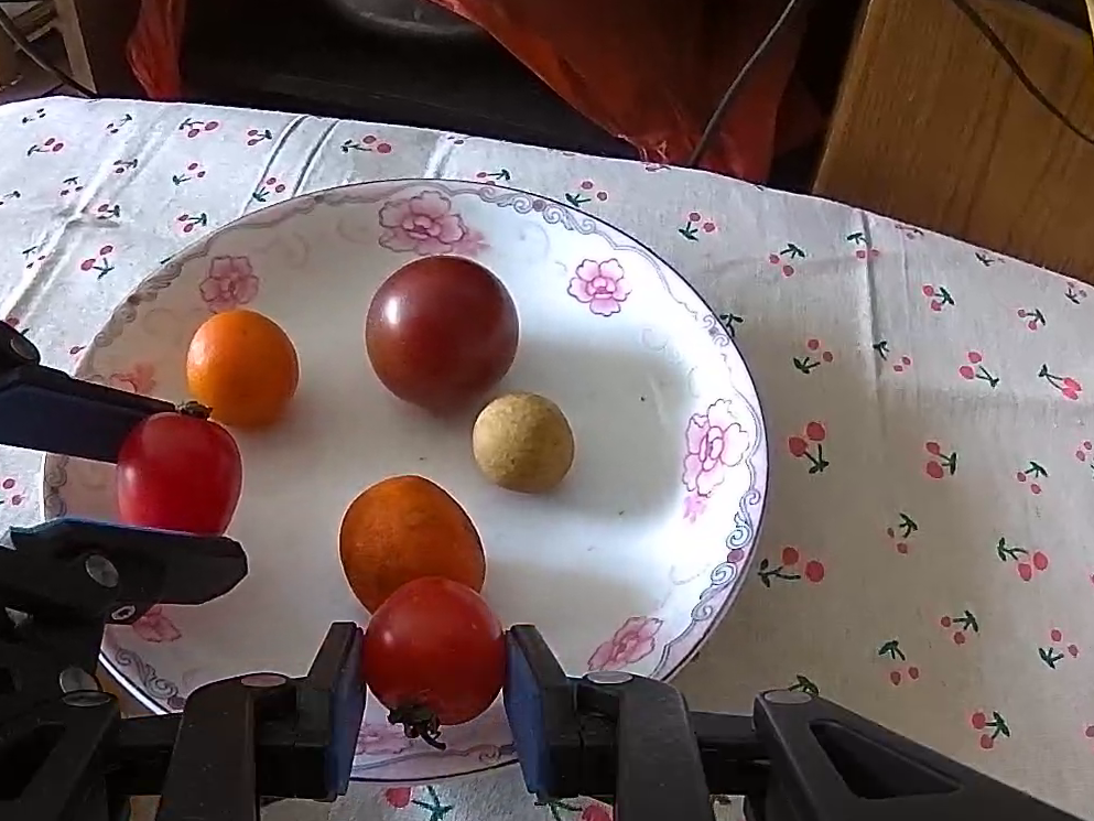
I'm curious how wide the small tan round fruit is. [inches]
1.0
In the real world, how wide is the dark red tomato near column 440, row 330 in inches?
1.6
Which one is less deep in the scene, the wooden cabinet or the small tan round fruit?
small tan round fruit
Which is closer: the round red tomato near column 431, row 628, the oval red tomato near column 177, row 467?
round red tomato
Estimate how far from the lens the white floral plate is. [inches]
8.9
